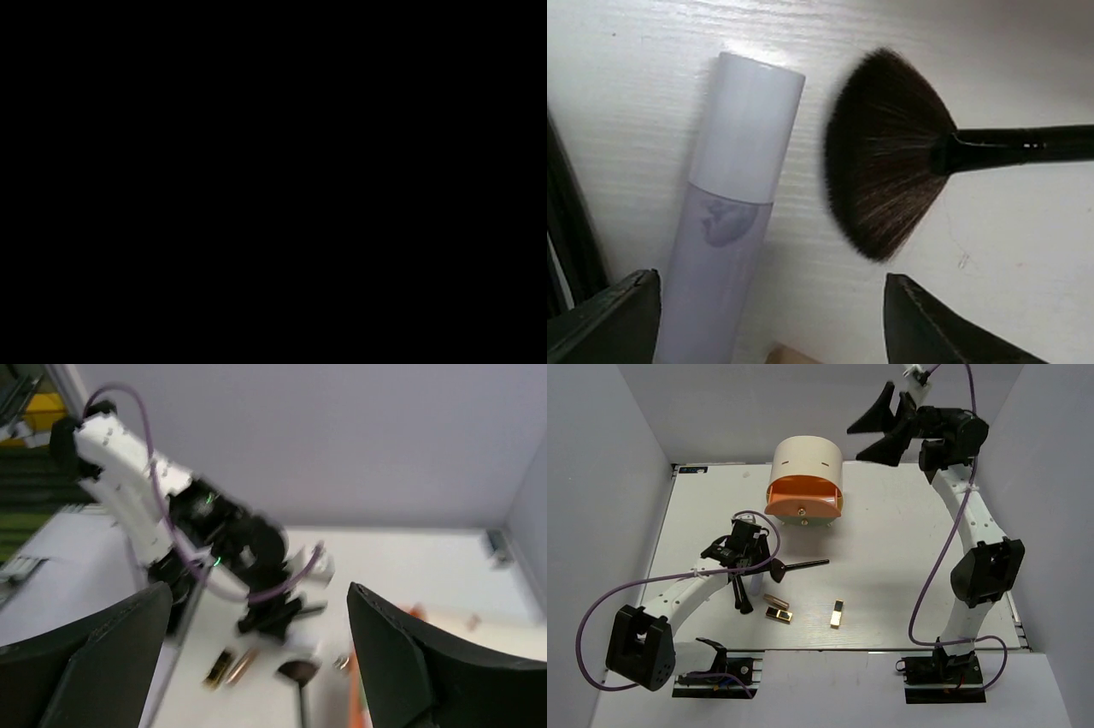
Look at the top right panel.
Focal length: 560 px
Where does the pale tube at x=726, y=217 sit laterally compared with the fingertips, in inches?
Left 0.6 in
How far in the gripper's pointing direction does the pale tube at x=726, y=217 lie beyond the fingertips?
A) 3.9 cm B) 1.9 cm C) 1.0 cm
A)
